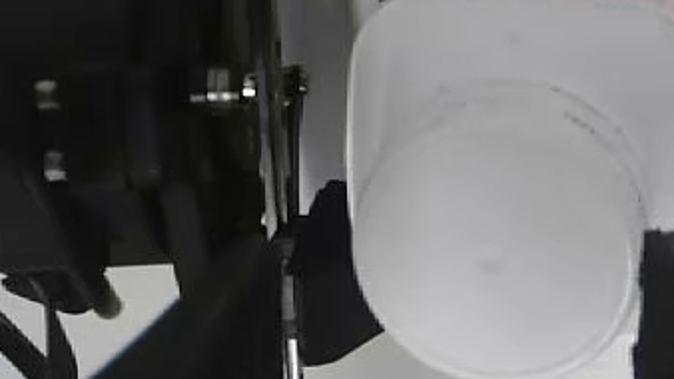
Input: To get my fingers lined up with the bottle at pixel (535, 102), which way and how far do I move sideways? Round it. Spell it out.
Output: One centimetre right
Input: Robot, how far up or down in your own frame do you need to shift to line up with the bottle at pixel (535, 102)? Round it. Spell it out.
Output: Two centimetres up
